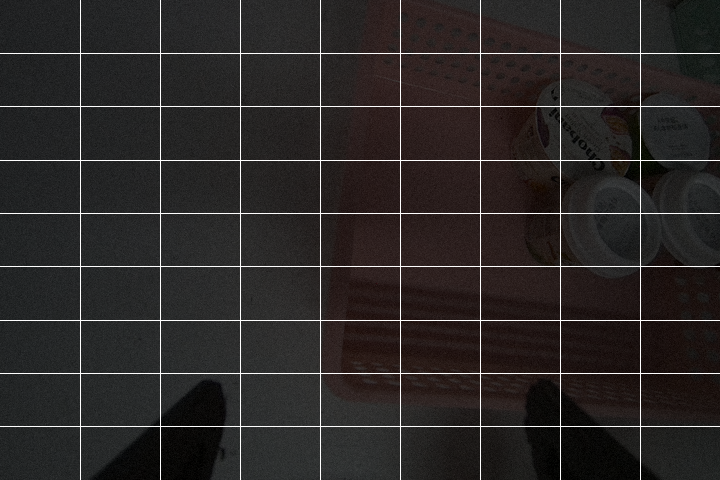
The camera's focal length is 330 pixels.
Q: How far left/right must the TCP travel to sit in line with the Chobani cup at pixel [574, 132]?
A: right: 0.167 m
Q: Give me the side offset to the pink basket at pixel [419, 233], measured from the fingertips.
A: right: 0.037 m
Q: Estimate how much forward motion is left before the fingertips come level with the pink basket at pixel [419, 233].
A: approx. 0.181 m
